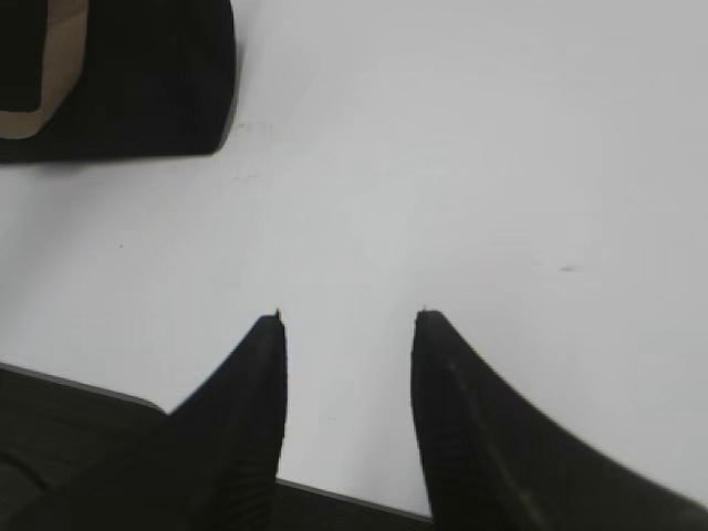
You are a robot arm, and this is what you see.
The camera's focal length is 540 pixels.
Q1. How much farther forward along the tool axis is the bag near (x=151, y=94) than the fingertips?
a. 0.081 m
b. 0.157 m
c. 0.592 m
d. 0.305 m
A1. d.

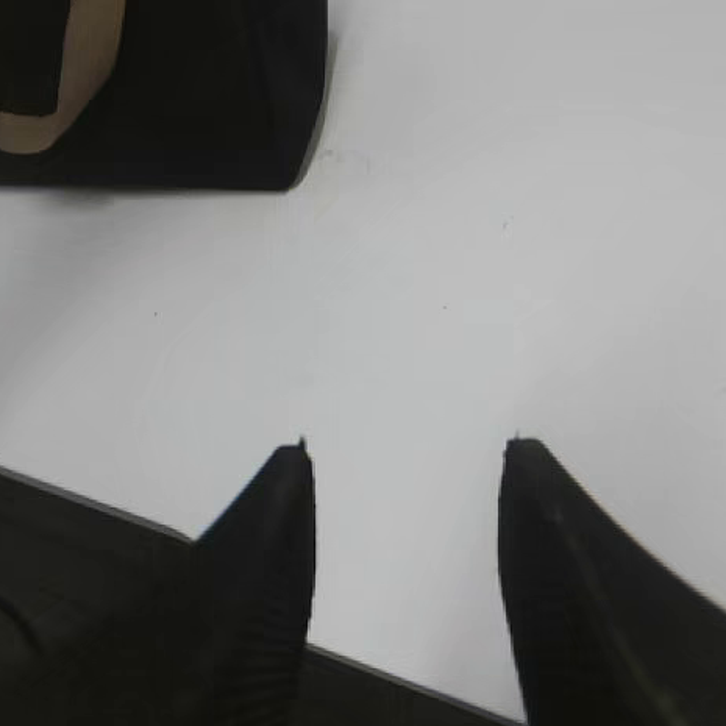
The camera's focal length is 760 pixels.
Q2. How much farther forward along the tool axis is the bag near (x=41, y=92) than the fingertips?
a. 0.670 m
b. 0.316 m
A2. b.

